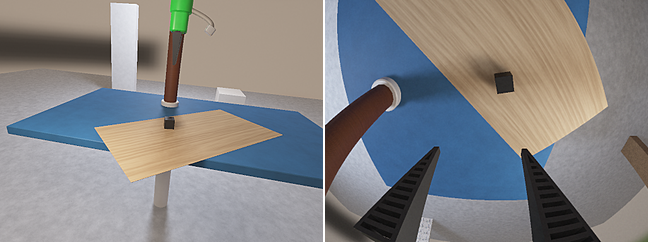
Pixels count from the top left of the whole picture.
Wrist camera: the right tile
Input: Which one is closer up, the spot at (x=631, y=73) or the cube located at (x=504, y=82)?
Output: the cube located at (x=504, y=82)
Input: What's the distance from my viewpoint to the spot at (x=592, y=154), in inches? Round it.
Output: roughly 54 in
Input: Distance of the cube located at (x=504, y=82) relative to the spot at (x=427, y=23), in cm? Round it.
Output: roughly 21 cm
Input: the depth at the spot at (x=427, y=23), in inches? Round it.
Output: roughly 10 in
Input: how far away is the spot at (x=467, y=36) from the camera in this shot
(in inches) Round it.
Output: roughly 11 in
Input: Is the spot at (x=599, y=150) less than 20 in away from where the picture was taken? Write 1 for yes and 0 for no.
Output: 0
